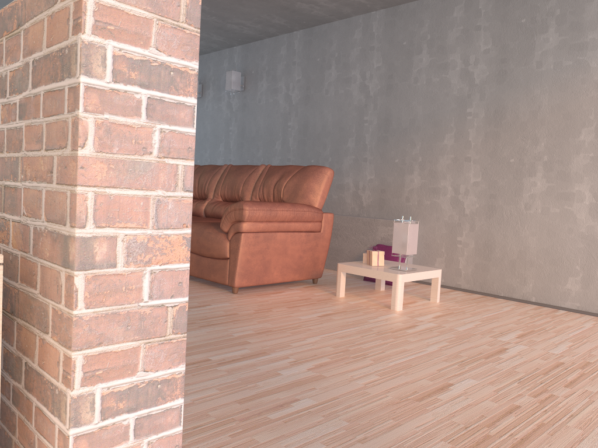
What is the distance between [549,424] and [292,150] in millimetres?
4278

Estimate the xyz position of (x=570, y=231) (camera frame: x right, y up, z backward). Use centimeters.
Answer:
(192, -6, -367)

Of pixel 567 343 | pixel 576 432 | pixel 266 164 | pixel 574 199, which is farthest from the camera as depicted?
pixel 266 164

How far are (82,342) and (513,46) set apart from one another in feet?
13.2

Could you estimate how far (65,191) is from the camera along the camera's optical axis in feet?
2.57

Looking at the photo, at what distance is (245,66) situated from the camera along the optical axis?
6.21 meters

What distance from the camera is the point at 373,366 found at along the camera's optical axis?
225 cm

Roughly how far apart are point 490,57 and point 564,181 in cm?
114

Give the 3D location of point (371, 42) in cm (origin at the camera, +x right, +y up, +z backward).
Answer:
(69, 171, -489)

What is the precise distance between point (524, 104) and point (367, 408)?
9.79 ft

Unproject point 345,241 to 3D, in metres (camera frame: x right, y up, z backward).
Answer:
(0.44, -0.17, -4.90)

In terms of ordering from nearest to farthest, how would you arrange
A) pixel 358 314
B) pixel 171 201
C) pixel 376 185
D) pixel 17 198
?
pixel 171 201
pixel 17 198
pixel 358 314
pixel 376 185

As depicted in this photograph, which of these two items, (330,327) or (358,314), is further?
(358,314)

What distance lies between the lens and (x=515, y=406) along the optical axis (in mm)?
1882

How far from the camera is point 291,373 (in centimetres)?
210

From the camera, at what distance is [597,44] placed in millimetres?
3545

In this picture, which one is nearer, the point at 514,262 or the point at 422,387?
the point at 422,387

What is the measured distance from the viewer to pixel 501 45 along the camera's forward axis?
4.01 m

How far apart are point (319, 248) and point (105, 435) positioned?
10.8ft

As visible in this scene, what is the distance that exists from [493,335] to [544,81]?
2022 millimetres

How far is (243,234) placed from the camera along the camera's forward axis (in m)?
3.52

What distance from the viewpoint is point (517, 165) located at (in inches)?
155

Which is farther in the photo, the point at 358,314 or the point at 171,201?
the point at 358,314
